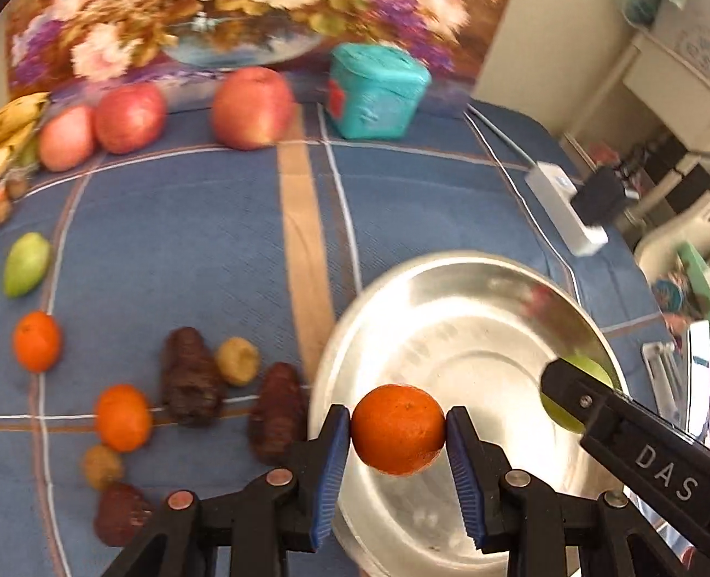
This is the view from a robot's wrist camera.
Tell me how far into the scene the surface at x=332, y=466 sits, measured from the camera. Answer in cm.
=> The surface at x=332, y=466 sits about 8.2 centimeters away.
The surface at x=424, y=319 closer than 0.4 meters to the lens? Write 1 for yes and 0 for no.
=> 1
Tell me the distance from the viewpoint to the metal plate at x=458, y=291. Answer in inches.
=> The camera is 8.9 inches from the metal plate at x=458, y=291.
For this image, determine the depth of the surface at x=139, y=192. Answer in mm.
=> Around 233 millimeters.
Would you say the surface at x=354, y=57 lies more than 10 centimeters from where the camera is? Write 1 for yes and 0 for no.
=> 1
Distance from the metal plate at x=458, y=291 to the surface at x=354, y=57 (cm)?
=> Around 22.8 centimeters.
